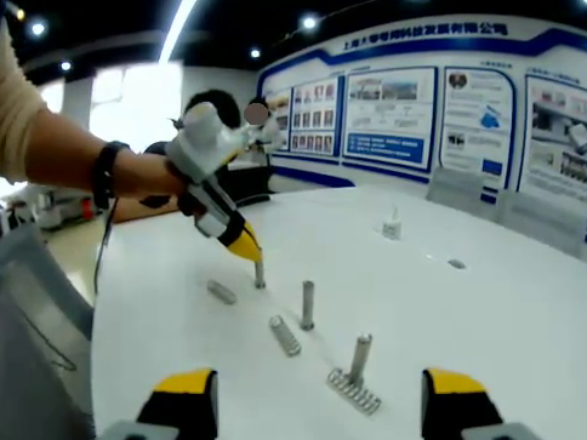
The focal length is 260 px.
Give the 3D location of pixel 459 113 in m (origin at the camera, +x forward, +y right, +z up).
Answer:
(1.711, 1.368, 0.975)

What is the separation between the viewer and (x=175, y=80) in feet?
12.32

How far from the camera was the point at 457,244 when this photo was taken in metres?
0.53

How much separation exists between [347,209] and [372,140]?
2.10 metres

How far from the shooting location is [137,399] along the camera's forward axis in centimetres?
15.3

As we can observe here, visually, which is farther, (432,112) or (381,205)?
(432,112)

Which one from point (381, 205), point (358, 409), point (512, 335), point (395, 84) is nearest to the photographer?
point (358, 409)

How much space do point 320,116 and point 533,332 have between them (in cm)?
337.6

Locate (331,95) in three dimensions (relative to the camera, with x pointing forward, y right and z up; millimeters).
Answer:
(2968, 445, 1617)

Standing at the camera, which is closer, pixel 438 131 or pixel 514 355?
pixel 514 355

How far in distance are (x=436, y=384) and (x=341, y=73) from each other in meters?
3.35

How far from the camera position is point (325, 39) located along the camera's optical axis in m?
2.90

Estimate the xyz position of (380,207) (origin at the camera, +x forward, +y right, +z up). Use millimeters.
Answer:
(822, 289, 45)

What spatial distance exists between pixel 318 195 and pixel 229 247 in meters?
0.69

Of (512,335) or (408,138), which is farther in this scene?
(408,138)

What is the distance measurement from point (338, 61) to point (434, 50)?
1328 millimetres

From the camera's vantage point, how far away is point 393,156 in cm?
239.7

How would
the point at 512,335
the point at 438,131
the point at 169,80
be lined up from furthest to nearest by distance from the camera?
the point at 169,80, the point at 438,131, the point at 512,335

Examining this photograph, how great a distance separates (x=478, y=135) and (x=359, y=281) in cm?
204.2

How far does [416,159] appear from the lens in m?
2.18

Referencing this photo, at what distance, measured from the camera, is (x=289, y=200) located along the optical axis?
858 mm

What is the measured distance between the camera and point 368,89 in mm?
2488

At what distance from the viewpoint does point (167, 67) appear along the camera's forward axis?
3.58 m
